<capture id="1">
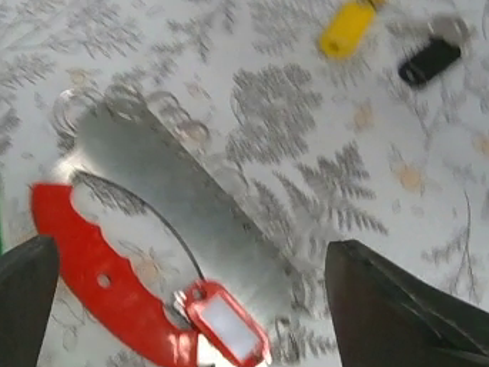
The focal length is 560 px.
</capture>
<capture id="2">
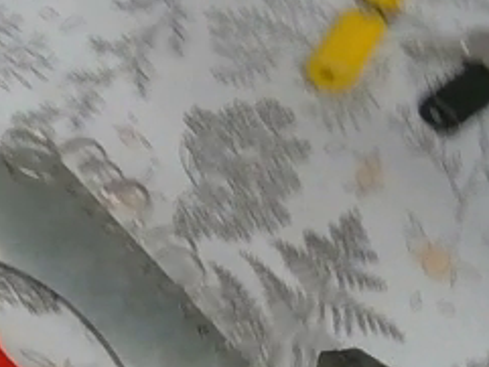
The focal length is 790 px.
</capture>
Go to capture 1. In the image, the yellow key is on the right.
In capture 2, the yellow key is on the right.
